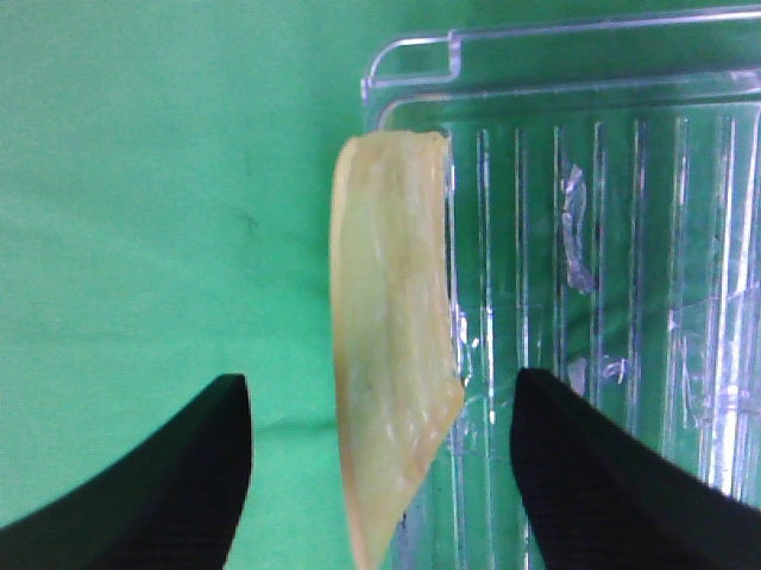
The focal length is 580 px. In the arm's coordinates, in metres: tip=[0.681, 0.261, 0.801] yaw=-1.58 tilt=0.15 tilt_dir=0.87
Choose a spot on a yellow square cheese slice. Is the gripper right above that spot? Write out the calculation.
Yellow square cheese slice: pixel (392, 298)
Spot straight below the gripper: (379, 400)
Offset right in the image ≈ 0.002 m
Offset up in the image ≈ 0.017 m
Image right, in the arm's axes = (cos(yaw), sin(yaw)) = (cos(-1.58), sin(-1.58)) = (-0.009, -1.000)
Image up, in the arm's axes = (-sin(yaw), cos(yaw)) = (1.000, -0.009)
Move = offset right × image right + offset up × image up = 0.002 × (-0.009, -1.000) + 0.017 × (1.000, -0.009) = (0.017, -0.002) m
Target = tip + move = (0.681, 0.261) + (0.017, -0.002) = (0.698, 0.259) m
Length of the move = √(0.017² + (-0.002)²) = 0.017 m
Lined up (within 0.02 m)? 0.017 < 0.02, so yes
